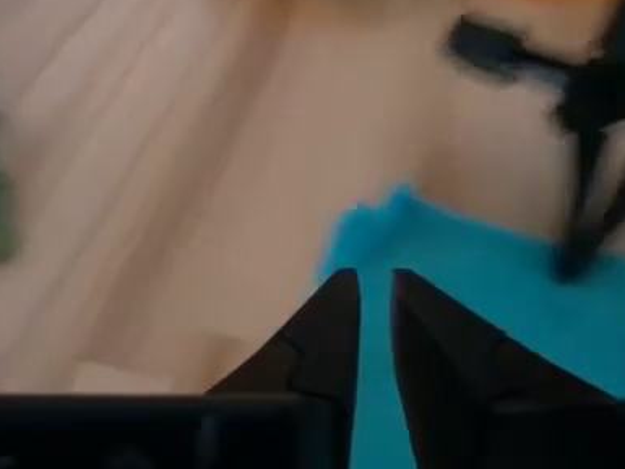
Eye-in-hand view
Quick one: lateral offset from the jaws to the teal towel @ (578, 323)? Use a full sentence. Lining my fingers up with the teal towel @ (578, 323) takes a sideways move of 10.1 cm to the right.
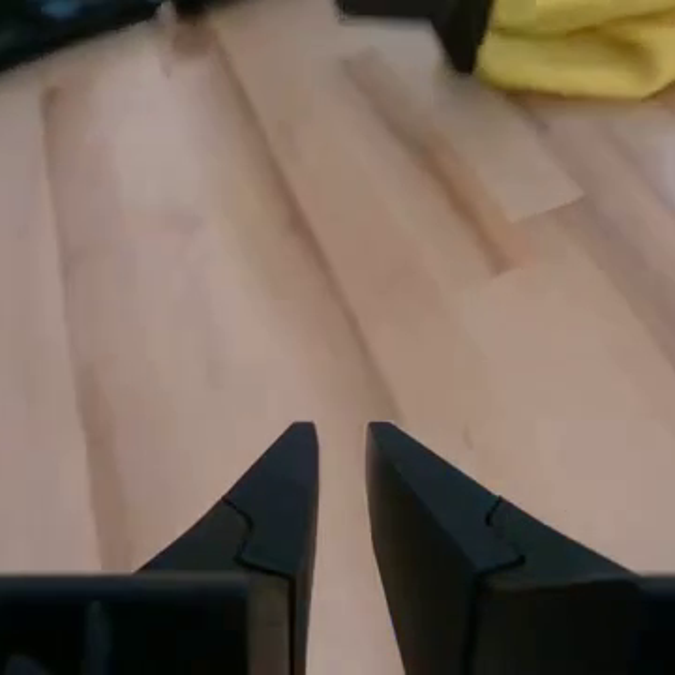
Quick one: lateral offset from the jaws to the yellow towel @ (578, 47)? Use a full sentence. Lining my fingers up with the yellow towel @ (578, 47) takes a sideways move of 15.5 cm to the right.
